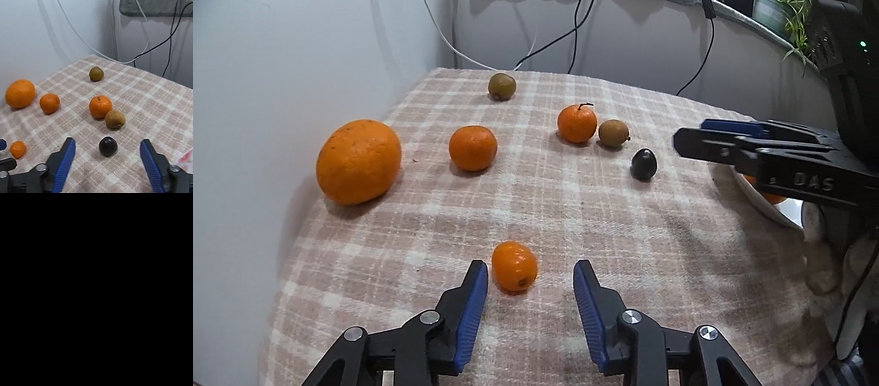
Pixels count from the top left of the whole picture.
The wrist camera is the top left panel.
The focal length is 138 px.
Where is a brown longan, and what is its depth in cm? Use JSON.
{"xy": [115, 119], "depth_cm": 19.6}
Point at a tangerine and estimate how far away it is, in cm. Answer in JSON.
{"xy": [100, 106], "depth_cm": 21.2}
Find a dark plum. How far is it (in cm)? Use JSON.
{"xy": [108, 146], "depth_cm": 16.6}
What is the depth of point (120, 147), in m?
0.18
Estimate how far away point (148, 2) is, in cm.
31.1
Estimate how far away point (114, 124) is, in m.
0.20
